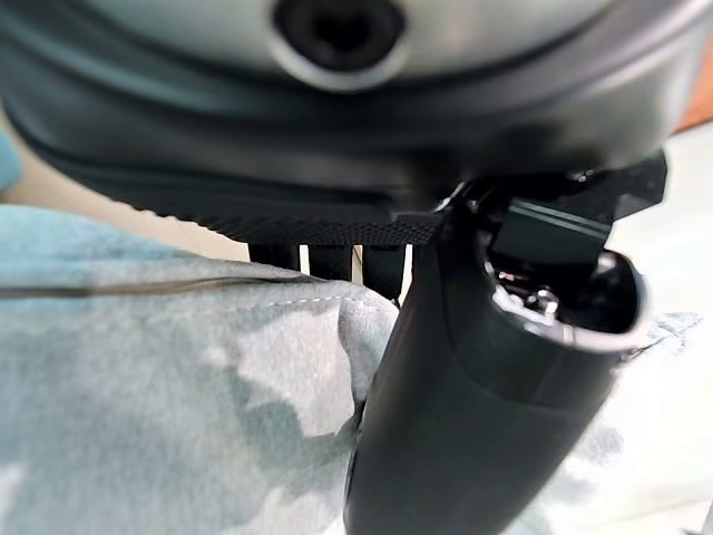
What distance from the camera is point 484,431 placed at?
68mm

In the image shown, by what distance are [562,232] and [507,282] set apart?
0.013m

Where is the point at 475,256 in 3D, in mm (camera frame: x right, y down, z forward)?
(19, -4, 63)

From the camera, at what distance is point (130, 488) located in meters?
0.077

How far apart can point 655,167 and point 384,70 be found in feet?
0.191

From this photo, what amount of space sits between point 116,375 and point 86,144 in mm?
54

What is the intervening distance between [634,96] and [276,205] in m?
0.060

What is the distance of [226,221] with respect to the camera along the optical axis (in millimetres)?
80

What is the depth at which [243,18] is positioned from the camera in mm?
41

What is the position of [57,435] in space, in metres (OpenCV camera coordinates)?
(-0.068, 0.033, 0.072)

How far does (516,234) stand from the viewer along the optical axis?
0.065m

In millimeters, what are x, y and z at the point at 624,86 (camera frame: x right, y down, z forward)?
(34, -26, 46)

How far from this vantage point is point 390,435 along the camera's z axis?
8.3cm

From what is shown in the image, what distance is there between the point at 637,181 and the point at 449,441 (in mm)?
64

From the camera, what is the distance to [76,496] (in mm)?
71

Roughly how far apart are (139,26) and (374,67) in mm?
29

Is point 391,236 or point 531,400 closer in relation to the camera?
point 531,400

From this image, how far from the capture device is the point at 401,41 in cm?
4.3

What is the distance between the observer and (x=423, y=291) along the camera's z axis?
0.238 ft
